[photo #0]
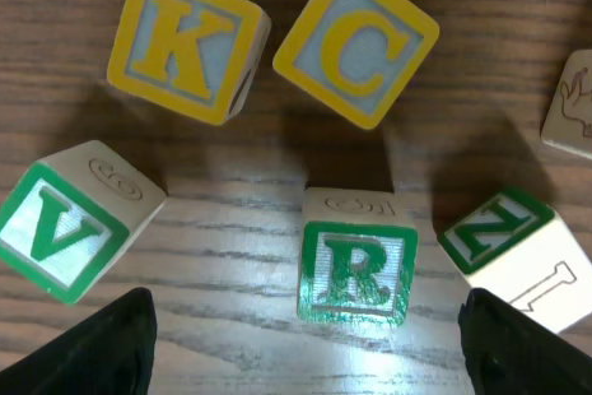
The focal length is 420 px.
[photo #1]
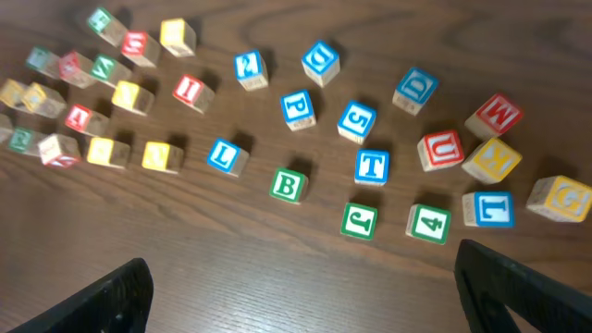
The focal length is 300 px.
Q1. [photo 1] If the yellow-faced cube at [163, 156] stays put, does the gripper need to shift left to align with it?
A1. yep

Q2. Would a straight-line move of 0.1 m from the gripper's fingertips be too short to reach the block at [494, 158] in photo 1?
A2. yep

